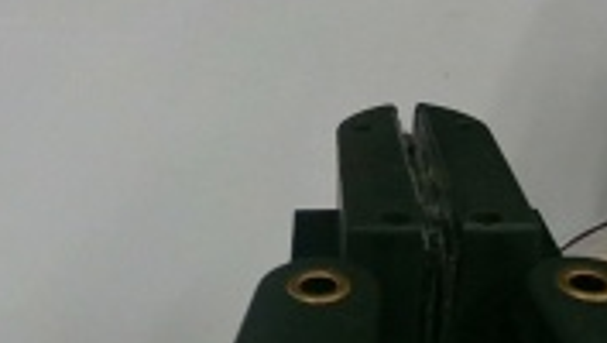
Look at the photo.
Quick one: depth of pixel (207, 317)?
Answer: ~0.219 meters.
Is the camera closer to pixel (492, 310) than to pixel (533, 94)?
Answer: Yes.
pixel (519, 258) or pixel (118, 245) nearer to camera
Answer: Pixel (519, 258).
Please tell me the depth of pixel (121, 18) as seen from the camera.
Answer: ~0.311 meters.
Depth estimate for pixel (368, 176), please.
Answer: ~0.094 meters.
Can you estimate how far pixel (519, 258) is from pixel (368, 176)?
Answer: ~0.022 meters.
